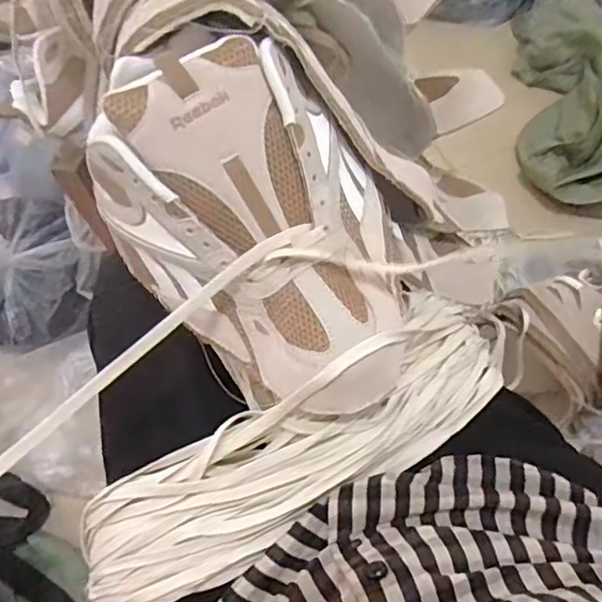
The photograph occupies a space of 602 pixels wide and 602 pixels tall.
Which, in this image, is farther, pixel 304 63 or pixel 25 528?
pixel 25 528

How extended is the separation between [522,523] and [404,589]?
9.2 centimetres

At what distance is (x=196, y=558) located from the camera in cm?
36.7

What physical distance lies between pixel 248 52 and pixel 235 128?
46 millimetres

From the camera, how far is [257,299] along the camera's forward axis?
356 millimetres

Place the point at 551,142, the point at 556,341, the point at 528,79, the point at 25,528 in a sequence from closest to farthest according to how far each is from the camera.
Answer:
the point at 556,341 < the point at 25,528 < the point at 551,142 < the point at 528,79

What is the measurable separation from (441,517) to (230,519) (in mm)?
131

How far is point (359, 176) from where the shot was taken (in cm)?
39.3

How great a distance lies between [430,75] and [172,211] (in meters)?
0.320

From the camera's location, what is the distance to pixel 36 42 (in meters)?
0.501

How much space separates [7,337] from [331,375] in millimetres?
739

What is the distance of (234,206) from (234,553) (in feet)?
0.696

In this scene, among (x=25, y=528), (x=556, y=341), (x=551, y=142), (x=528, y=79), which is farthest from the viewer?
(x=528, y=79)

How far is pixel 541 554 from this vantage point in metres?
0.309

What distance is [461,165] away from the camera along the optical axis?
3.500ft

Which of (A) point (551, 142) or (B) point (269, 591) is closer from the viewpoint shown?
(B) point (269, 591)

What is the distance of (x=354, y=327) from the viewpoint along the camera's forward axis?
0.339 meters

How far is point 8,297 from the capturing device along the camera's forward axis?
88.9 cm

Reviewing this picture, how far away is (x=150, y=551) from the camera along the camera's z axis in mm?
372

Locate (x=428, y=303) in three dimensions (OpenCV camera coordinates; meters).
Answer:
(0.099, 0.002, 0.450)

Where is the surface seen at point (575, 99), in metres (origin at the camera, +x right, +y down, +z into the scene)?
(0.486, -0.356, 1.019)

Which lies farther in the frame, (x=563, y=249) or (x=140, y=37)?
(x=563, y=249)

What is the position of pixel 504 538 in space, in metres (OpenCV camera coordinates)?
(0.112, 0.130, 0.314)
